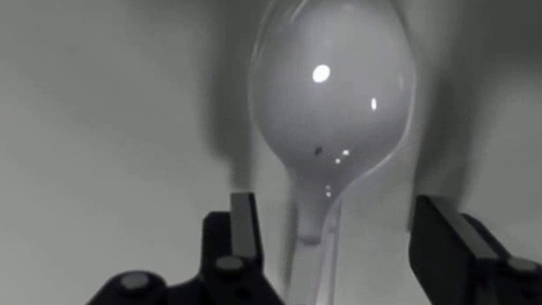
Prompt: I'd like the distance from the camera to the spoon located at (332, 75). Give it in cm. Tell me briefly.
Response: Close to 15.9 centimeters.

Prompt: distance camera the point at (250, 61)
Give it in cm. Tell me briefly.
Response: Roughly 16.1 centimeters.

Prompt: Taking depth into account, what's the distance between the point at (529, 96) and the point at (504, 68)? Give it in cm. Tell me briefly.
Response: About 1.0 centimeters apart.

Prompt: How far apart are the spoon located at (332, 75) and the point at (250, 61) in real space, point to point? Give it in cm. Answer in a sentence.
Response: It's about 2.2 centimeters.

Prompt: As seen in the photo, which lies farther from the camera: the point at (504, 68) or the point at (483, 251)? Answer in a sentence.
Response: It would be the point at (504, 68).

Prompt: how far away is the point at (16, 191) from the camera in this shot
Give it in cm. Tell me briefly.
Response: Depth: 18.0 centimeters.

